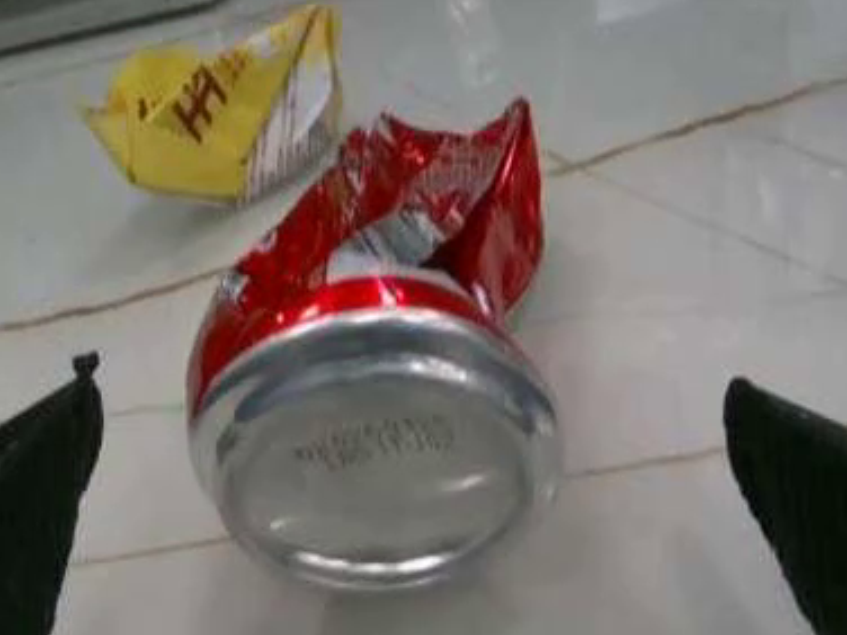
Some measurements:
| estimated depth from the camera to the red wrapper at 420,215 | 15.9 centimetres |
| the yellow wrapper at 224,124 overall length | 8.8 centimetres |
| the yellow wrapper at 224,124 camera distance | 27.0 centimetres |
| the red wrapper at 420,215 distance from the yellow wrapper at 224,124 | 13.4 centimetres |
